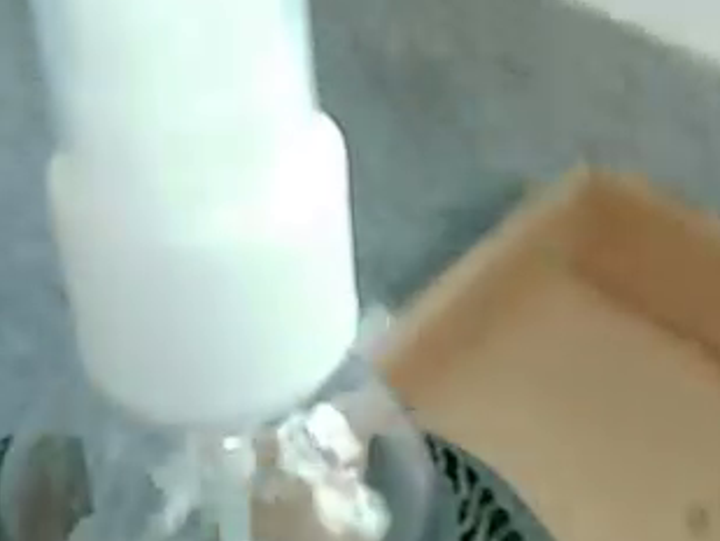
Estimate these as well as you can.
Q1. Need depth of the spot at column 683, row 267 from the camera. Roughly is fine.
A1. The spot at column 683, row 267 sits about 317mm away.

Q2. Which object has the greater depth, the spot at column 427, row 117 or the spot at column 206, row 218?
A2. The spot at column 427, row 117 sits farther back.

Q3. What depth would a depth sensor at the camera report for the spot at column 672, row 530? Roughly is fine.
A3. Roughly 281mm.

Q4. The spot at column 450, row 115 is how far from the camera? Roughly is fine.
A4. Around 384mm.

Q5. the depth at the spot at column 406, row 33? Roughly is fine.
A5. Roughly 414mm.

Q6. Camera distance of the spot at column 343, row 120? Roughly is fine.
A6. That's 374mm.

Q7. Give me the direct distance from the spot at column 206, row 218 to the spot at column 450, row 115. Roughly is fine.
A7. About 310mm, straight-line.

